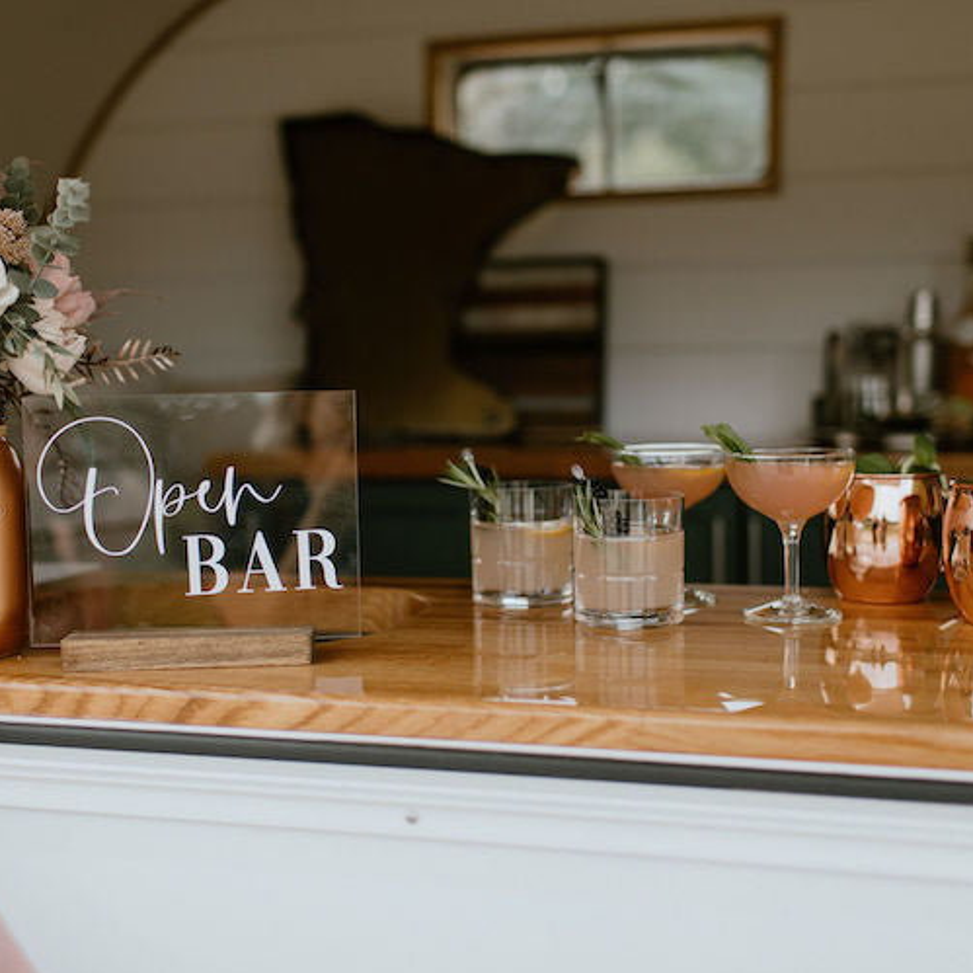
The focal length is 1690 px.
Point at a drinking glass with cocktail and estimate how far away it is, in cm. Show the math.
Pixel: (788, 507)
Endpoints: (778, 449), (804, 622)
Size in pixels = sqrt((804 - 778)^2 + (622 - 449)^2) = 175 px
True size ≈ 13.2 cm
Depth = focal length * true size / size in pixels = 1690 * 13.2 / 175 = 127.5 cm
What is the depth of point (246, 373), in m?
2.706
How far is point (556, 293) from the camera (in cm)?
251.9
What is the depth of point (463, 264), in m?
2.535
